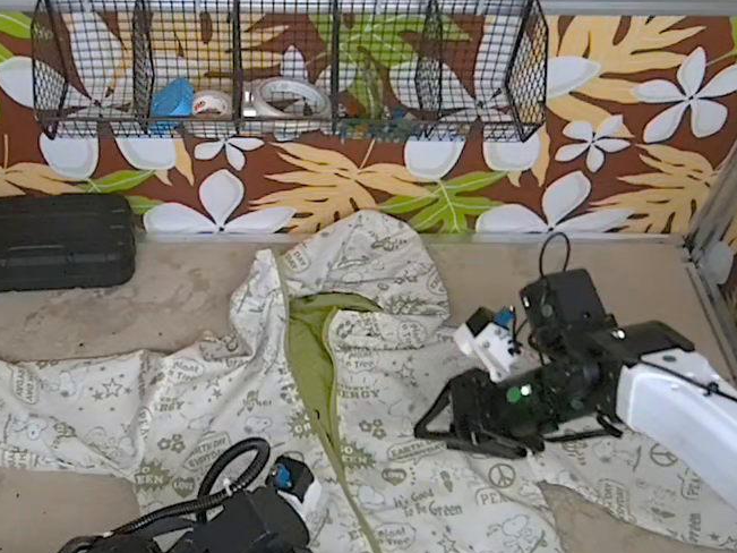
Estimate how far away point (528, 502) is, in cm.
95.1
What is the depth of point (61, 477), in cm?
98.2
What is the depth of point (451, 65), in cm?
102.2
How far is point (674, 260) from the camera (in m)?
1.24
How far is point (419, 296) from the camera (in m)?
1.12
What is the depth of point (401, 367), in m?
1.07
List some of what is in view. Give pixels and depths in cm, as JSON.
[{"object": "blue object in basket", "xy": [178, 99], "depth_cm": 94.4}, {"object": "black wire shelf basket", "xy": [170, 44], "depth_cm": 97.7}, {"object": "larger tape roll", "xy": [288, 98], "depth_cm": 100.2}]
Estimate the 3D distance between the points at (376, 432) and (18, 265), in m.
0.53
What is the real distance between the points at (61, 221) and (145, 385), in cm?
30.9
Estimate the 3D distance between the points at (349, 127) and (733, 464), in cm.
56.3
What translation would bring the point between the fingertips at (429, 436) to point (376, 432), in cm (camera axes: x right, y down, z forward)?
-3.5, 1.5, 15.1
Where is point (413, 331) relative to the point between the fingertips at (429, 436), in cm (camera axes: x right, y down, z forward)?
2.2, -10.9, 21.2
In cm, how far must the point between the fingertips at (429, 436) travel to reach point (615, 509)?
26.0
